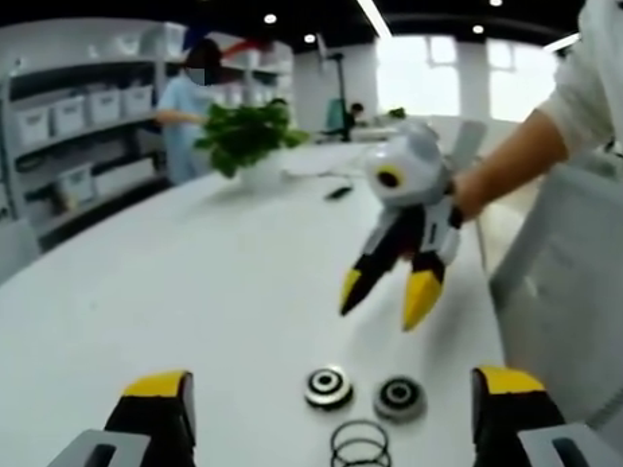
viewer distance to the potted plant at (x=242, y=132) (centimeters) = 79.0
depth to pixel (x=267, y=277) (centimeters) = 42.2
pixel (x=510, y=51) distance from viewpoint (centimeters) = 345.1
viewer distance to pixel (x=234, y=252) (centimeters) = 51.6
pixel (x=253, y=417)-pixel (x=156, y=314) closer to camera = pixel (x=253, y=417)
